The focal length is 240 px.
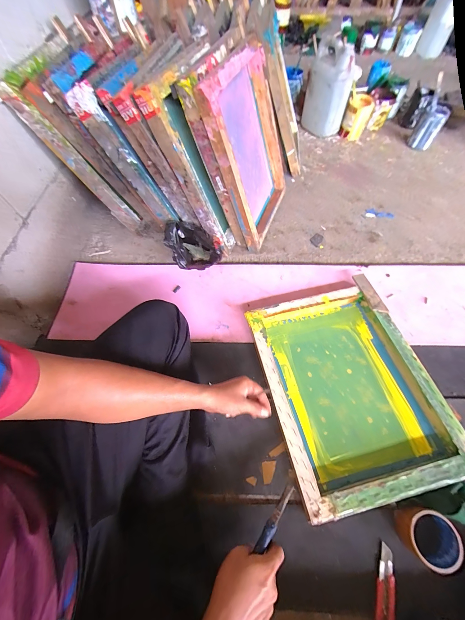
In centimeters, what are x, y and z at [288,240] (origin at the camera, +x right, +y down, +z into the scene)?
(19.9, -24.5, 85.8)

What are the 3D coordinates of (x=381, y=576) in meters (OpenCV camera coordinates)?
(0.264, 0.470, 0.429)

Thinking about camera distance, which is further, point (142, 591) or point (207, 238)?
point (207, 238)

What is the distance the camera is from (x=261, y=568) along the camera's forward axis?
1.172ft

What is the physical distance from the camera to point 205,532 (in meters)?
0.46

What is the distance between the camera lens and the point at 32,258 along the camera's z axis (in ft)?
2.06

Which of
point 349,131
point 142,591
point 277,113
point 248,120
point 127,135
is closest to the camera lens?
point 142,591

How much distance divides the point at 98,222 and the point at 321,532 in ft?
3.51

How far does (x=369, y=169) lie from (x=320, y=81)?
0.40m

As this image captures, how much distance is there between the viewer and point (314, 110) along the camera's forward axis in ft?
3.50

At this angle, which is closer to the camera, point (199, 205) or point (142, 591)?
point (142, 591)

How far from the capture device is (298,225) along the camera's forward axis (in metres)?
0.88

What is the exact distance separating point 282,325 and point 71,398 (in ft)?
1.67

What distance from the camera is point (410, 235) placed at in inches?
33.24

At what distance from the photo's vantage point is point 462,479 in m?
0.47

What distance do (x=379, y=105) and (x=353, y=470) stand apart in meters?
1.41

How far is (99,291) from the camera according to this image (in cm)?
73.8

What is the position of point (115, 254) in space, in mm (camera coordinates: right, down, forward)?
(-398, -188, 824)

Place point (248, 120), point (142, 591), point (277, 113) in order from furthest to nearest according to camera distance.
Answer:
point (277, 113)
point (248, 120)
point (142, 591)

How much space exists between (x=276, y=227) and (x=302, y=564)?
2.884 ft

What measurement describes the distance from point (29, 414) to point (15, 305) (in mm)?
402

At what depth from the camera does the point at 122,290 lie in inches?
29.44

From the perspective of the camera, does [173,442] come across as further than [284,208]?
No
